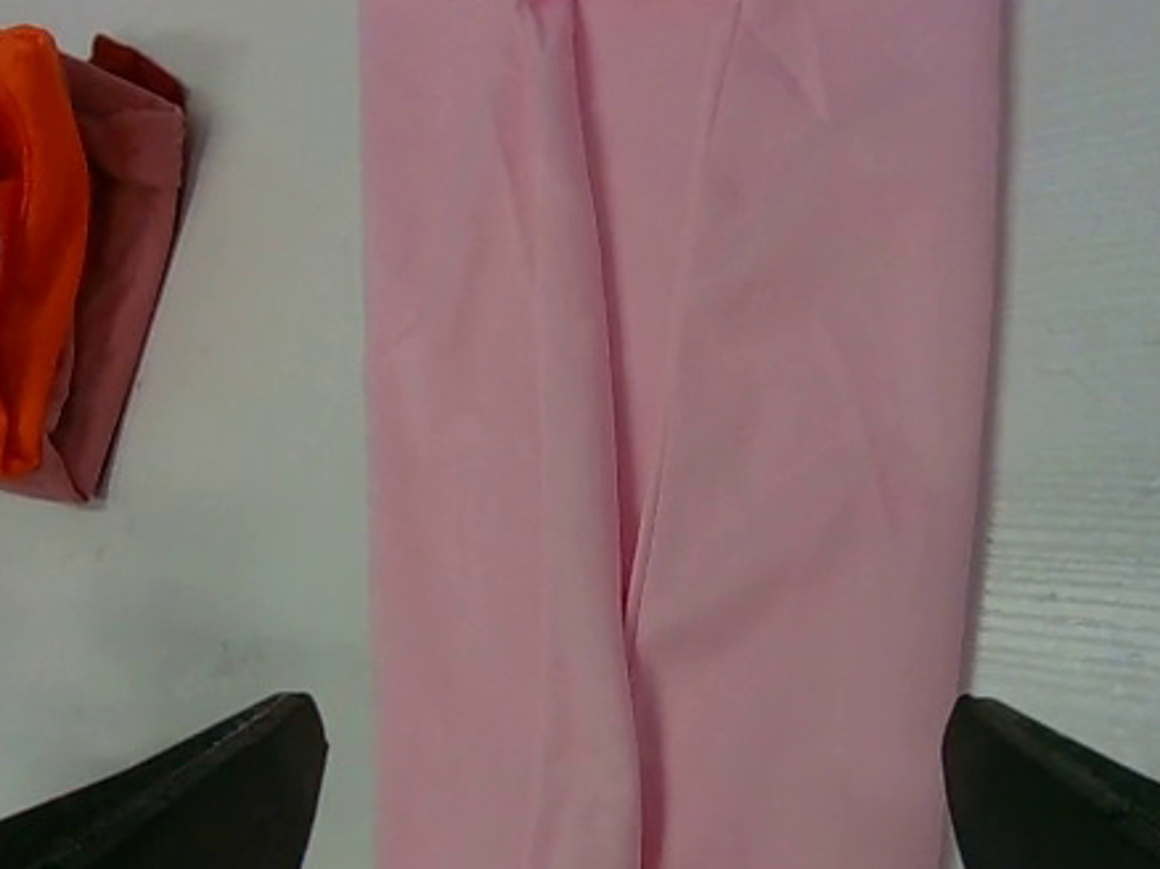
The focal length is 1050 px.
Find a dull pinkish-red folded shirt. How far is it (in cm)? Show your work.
Pixel: (123, 284)
Opposite edges: (50, 498), (140, 54)
Apparent size = sqrt((140 - 50)**2 + (498 - 54)**2) = 453 px
Physical size ~ 22.6 cm
Distance from the camera = focal length * physical size / apparent size = 1050 * 22.6 / 453 = 52.4 cm
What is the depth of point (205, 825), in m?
0.110
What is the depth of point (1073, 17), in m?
0.253
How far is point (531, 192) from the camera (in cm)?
34.8
